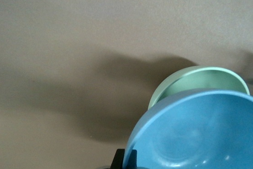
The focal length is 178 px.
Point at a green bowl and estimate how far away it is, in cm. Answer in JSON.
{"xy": [197, 79], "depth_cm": 21.7}
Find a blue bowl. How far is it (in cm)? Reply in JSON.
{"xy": [208, 143], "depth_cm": 18.7}
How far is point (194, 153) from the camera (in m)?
0.191
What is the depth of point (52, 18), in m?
0.194
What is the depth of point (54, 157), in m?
0.277
